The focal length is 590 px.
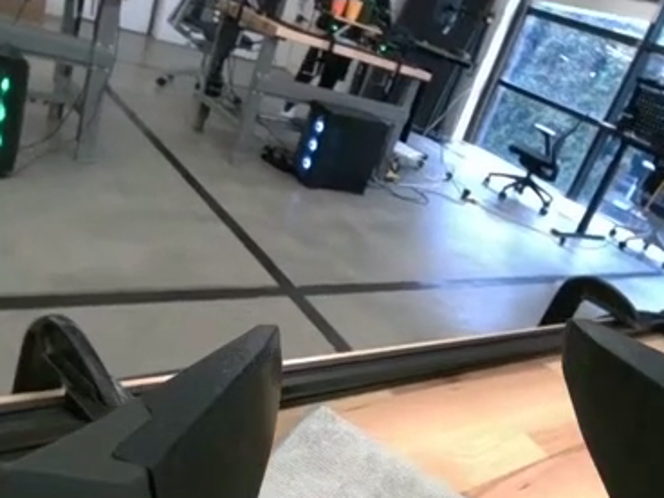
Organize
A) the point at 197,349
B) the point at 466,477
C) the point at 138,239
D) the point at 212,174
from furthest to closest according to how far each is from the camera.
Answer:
the point at 212,174, the point at 138,239, the point at 197,349, the point at 466,477

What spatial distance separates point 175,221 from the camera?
8.198 feet

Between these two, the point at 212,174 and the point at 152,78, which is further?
the point at 152,78

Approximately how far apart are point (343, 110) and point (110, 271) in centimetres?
184.5

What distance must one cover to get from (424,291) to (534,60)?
3436 millimetres

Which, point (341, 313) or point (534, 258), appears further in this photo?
point (534, 258)

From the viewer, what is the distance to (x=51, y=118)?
119.42 inches

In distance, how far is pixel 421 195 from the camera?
4061mm

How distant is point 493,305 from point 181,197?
1.55 metres

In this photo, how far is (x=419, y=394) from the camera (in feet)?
1.44

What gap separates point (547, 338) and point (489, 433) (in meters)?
0.20

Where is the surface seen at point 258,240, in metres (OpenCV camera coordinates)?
(-0.313, -0.035, 2.577)

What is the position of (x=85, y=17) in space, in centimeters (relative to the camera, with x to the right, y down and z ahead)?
(-113.9, -107.7, 276.4)

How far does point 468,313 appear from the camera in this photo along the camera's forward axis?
2601 millimetres

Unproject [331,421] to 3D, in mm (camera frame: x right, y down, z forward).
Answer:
(0, 103, 350)

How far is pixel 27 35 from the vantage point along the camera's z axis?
2.39 metres

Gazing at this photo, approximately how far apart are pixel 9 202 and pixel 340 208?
164.4 centimetres

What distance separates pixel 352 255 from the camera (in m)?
2.77

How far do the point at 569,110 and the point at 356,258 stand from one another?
3094 mm

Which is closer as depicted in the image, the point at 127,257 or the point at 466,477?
the point at 466,477

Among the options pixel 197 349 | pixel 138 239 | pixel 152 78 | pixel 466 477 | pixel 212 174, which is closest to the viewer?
pixel 466 477

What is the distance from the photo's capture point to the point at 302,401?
15.04 inches

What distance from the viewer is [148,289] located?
197.5 centimetres
